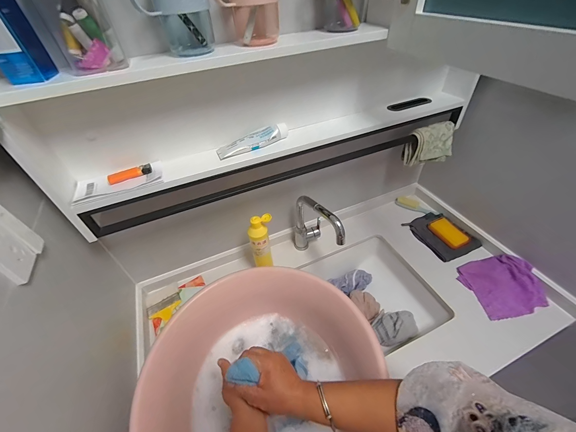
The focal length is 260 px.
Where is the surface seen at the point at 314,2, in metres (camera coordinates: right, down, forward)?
(0.050, -0.412, 0.503)

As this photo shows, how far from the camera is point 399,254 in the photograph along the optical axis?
2.755 feet

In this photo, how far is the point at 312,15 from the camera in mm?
519

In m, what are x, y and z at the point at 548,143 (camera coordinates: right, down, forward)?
(0.486, -0.136, 0.487)

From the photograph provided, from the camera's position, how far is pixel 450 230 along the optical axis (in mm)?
847

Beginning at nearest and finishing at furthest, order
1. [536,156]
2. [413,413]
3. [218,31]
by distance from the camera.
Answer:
[413,413]
[218,31]
[536,156]

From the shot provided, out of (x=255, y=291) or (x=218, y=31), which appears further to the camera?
(x=255, y=291)

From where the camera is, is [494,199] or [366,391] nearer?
[366,391]

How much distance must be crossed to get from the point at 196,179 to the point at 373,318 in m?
0.635

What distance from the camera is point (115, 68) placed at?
40.7cm

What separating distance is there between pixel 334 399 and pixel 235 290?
0.315m

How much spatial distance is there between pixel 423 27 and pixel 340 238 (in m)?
0.441

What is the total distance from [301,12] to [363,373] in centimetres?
71.5

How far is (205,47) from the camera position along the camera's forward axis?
1.502 ft

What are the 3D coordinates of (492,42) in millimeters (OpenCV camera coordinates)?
(300, -254, 383)

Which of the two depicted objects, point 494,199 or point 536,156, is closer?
point 536,156

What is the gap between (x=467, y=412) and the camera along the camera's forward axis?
0.305 m

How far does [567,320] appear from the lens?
0.645 metres

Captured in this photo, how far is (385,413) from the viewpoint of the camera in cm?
35.7

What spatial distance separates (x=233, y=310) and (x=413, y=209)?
73.6 centimetres

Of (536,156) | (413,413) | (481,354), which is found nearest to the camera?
(413,413)

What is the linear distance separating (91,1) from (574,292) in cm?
113.3

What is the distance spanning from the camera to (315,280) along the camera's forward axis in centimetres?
58.3
